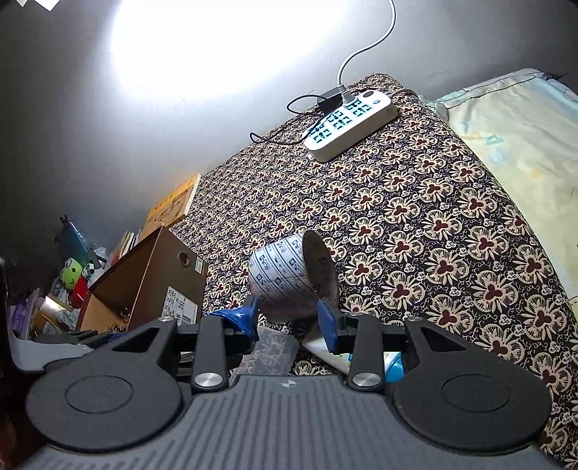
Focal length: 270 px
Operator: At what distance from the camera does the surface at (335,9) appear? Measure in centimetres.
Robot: about 43.9 cm
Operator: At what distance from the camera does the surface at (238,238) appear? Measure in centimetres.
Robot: about 44.9 cm
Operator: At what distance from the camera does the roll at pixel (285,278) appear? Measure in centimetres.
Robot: about 22.9 cm
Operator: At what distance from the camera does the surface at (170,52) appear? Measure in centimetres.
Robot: about 49.6 cm
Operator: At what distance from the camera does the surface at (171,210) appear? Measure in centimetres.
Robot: about 70.8 cm
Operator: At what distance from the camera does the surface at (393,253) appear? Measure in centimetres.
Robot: about 26.5 cm
